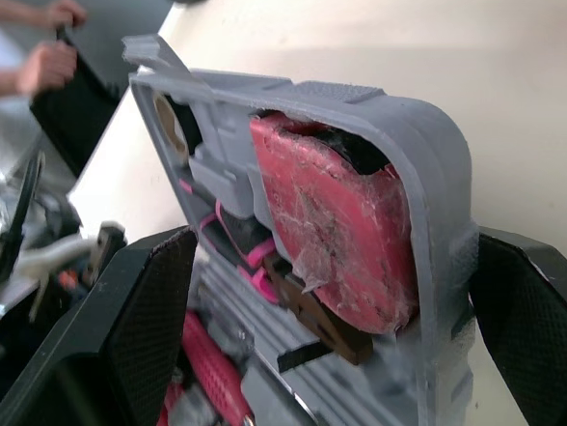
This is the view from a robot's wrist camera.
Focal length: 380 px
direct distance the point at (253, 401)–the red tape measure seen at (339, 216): 147 millimetres
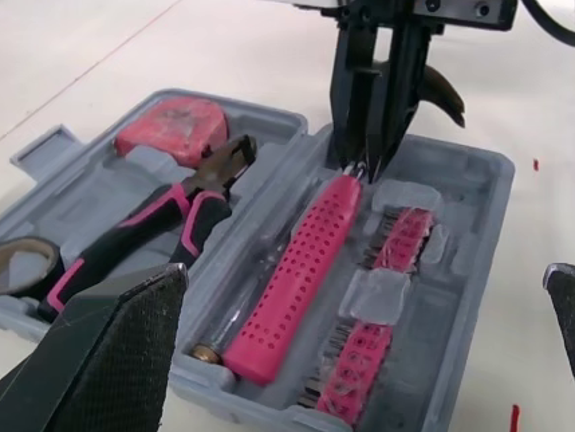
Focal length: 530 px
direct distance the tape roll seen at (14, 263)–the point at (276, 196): 136 millimetres
